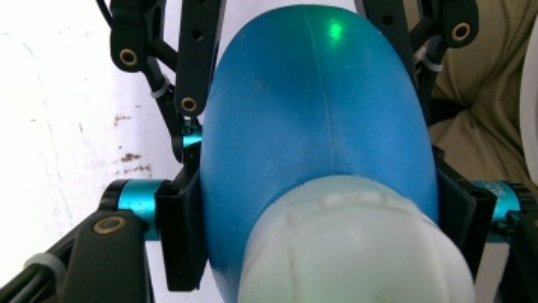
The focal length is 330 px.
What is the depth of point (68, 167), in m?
0.277
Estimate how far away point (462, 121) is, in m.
0.452
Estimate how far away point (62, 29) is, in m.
0.265
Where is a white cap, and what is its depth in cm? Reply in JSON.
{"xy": [353, 270], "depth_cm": 5.2}
